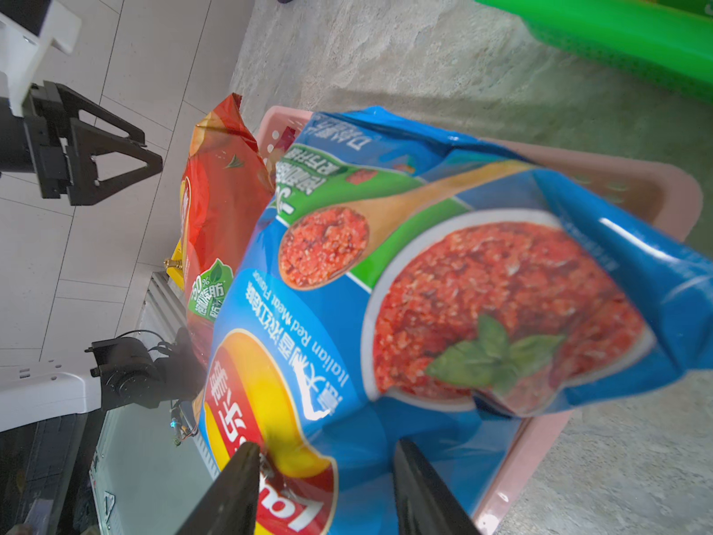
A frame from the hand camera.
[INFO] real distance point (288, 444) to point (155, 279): 71.3 centimetres.
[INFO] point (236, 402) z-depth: 9.6 centimetres.
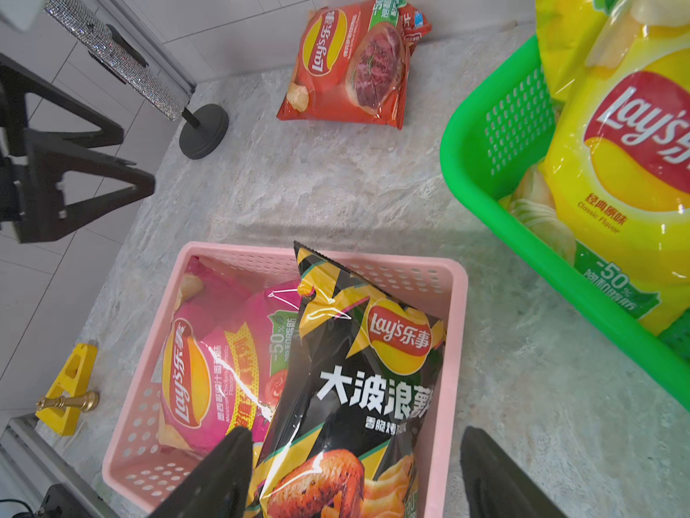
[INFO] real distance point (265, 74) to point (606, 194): 59.9 centimetres.
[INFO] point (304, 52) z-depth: 42.7 centimetres.
